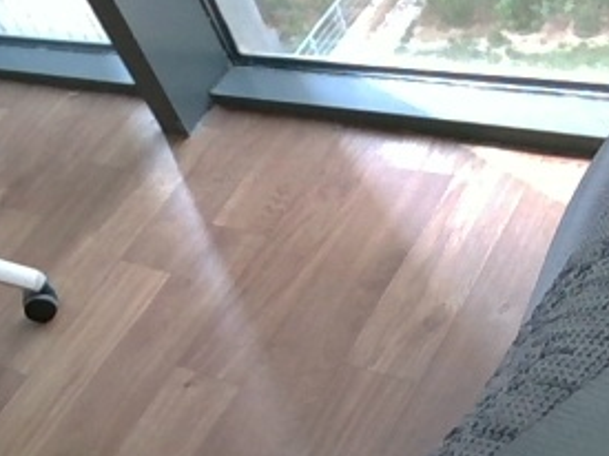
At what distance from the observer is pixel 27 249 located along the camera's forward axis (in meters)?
1.42

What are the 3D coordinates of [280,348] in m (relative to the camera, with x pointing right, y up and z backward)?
(-0.030, -0.151, -1.091)

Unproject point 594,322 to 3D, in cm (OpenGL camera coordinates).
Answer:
(3.2, -1.0, -9.7)

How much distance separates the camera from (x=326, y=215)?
4.110 feet

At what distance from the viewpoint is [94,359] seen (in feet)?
3.88

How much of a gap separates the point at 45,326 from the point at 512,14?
791 mm

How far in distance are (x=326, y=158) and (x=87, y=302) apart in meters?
0.41

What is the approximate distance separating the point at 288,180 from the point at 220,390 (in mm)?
390

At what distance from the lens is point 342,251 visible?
118.8 cm

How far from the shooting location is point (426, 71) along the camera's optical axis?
4.558 ft

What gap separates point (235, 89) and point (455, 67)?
0.37m

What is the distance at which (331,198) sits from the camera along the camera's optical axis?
4.202ft

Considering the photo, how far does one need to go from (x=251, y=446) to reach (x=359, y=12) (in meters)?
0.73

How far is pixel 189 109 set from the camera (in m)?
1.52

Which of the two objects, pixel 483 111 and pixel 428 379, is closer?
pixel 428 379

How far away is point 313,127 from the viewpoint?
142.1 centimetres

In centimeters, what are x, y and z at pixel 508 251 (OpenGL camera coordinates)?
(25.0, -3.0, -109.2)

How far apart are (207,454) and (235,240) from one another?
0.37m

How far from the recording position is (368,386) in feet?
3.28
